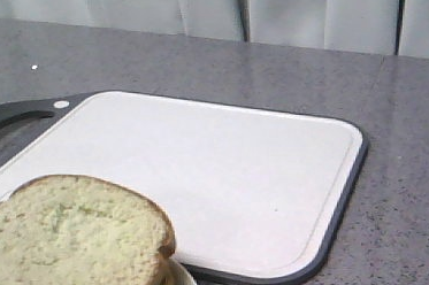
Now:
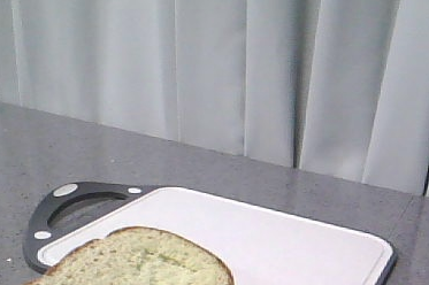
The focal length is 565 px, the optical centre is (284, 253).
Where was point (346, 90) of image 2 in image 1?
out of view
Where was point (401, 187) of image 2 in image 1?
[370, 48]
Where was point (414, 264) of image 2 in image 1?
[388, 150]
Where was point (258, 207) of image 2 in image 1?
[206, 103]
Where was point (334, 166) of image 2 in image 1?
[289, 32]
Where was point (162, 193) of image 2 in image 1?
[94, 103]
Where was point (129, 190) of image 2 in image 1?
[55, 104]
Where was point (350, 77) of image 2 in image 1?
out of view
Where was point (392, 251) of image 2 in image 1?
[362, 137]
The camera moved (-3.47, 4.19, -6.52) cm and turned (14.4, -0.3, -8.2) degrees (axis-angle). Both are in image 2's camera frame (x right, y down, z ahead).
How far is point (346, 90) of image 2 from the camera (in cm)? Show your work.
Match in image 1: out of view, so can't triangulate
Estimated depth ≈ 78.4 cm
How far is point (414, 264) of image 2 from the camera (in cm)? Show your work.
Match in image 1: (388, 150)
Lens distortion: small
Corrected for the turn = (388, 150) rotated by (-14.4, 0.3, 8.2) degrees = (393, 309)
Parallax in y = 309 - 264 = 45 px
Pixels from centre = 309 - 253 = 56 px
Depth = (focal length · move down - pixels from centre · move ahead) / parallax = (565 · 4.19 - 56 · (-6.52)) / 45 = (2367.35 - (-365.12)) / 45 = 2732.47 / 45 = 60.7 cm
